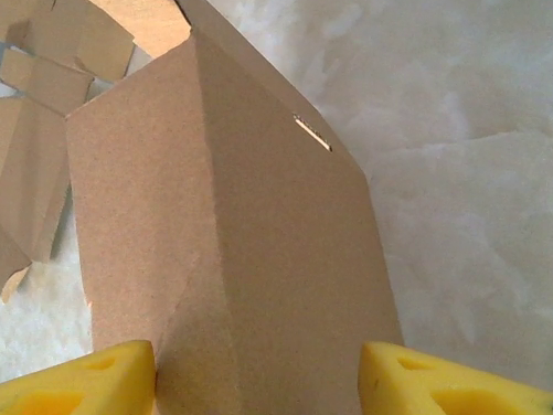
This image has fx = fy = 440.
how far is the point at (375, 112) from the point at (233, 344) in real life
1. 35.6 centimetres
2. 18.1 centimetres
2
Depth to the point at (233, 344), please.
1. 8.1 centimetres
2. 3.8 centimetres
1
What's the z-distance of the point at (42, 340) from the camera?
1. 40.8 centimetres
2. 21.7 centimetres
1
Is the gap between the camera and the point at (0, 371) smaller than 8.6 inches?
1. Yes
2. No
2
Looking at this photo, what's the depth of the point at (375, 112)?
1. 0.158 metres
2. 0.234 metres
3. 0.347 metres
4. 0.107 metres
2
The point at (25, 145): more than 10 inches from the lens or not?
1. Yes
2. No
1
